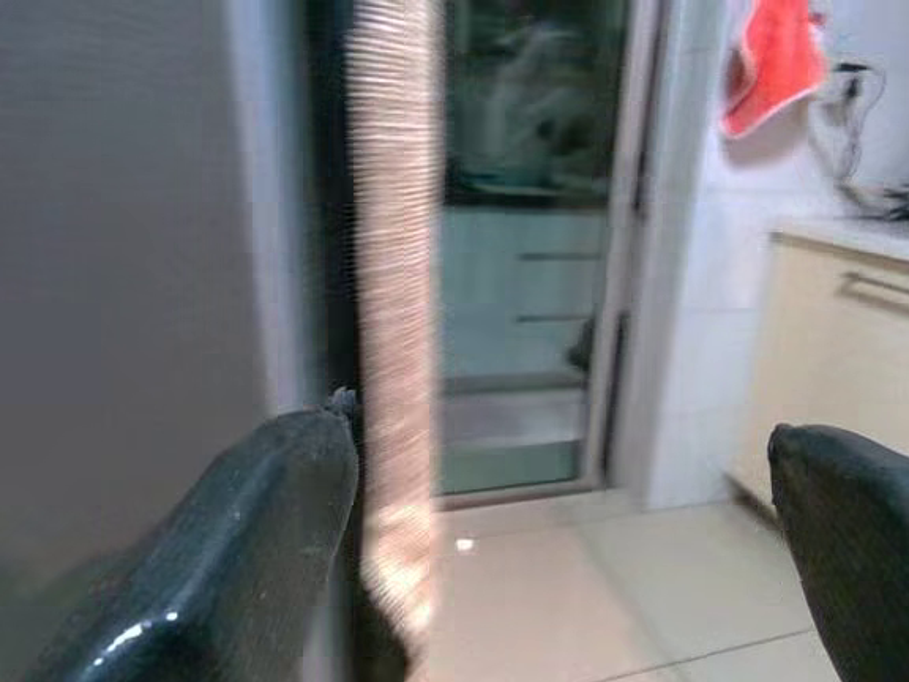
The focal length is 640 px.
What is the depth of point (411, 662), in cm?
20.6
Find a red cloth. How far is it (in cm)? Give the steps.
Pixel: (777, 70)
Edge pixels: (731, 63), (823, 77)
Span in pixels = √((823 − 731)² + (77 − 63)²) = 93 px
True span ≈ 16.7 cm
Depth = focal length × true span / span in pixels = 640 × 16.7 / 93 = 114.9 cm
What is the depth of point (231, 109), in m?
0.153
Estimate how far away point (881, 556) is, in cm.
7.2
